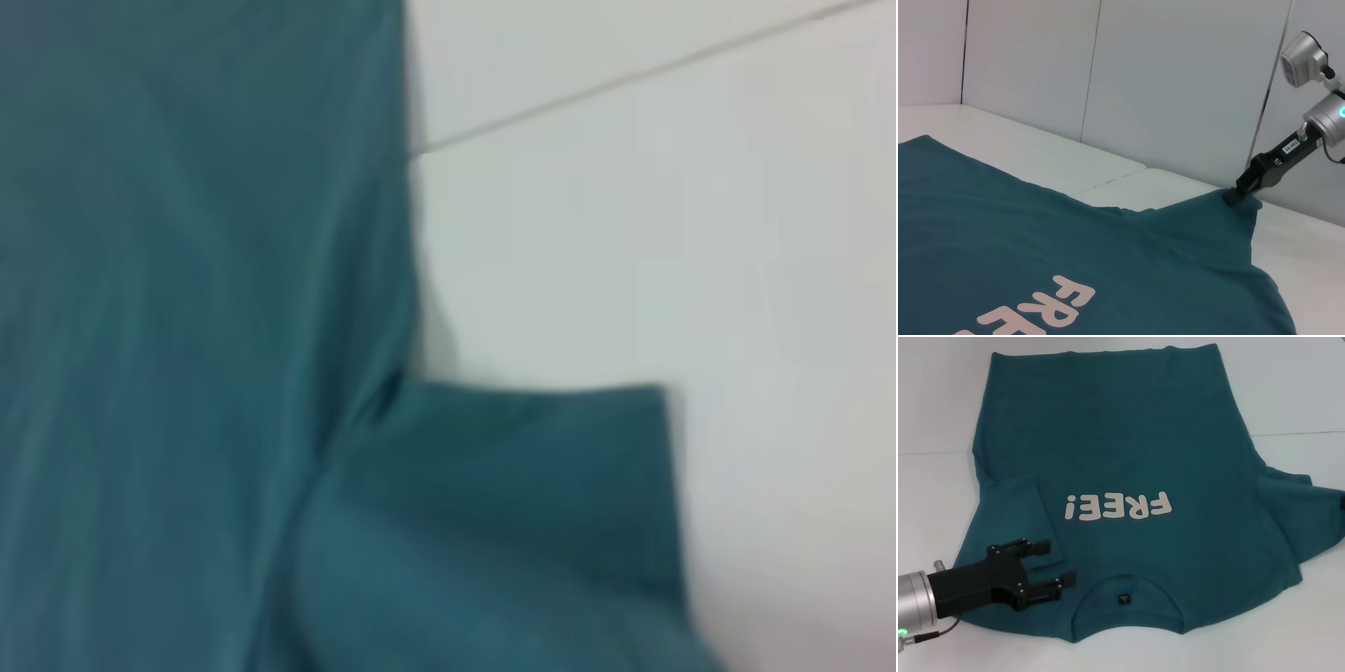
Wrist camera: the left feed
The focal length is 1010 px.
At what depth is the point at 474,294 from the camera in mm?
321

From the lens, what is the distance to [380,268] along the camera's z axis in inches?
13.36

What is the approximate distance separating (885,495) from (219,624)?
0.604 feet

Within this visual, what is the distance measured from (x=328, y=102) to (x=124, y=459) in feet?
0.51

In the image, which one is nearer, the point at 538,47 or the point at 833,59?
the point at 833,59

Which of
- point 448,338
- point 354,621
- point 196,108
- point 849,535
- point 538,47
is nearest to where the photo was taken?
point 849,535

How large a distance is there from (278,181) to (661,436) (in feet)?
0.60

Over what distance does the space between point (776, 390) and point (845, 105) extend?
94mm

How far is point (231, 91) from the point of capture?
1.363ft

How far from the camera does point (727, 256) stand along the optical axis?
0.964 feet

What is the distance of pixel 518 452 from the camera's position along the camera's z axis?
28.7cm

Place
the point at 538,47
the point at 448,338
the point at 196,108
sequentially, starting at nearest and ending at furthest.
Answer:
1. the point at 448,338
2. the point at 538,47
3. the point at 196,108

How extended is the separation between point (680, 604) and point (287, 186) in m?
0.21

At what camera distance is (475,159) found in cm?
34.9

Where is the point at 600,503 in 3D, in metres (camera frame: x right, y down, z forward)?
(0.040, 0.045, 0.270)

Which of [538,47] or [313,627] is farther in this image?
[538,47]

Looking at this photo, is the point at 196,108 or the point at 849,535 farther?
the point at 196,108

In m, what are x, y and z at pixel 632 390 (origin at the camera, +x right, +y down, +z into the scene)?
(0.051, 0.015, 0.283)

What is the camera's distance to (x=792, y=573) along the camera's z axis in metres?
0.25

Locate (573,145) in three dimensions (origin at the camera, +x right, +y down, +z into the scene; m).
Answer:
(0.041, -0.063, 0.335)

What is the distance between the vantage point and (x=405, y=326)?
1.060 ft

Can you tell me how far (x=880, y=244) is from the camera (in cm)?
27.8

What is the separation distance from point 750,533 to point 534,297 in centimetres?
9.7
